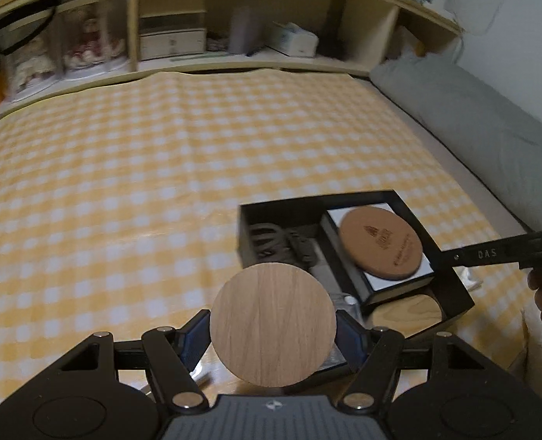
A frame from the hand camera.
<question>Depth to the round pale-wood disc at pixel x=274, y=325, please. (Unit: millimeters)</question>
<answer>125 mm</answer>
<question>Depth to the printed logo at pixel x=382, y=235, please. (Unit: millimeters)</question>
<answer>285 mm</answer>
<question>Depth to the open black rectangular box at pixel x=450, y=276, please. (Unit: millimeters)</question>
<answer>256 mm</answer>
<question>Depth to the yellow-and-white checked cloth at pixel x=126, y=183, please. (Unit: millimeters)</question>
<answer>355 mm</answer>
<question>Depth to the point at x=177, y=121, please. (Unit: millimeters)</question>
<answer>452 mm</answer>
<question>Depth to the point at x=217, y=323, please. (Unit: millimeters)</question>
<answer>126 mm</answer>
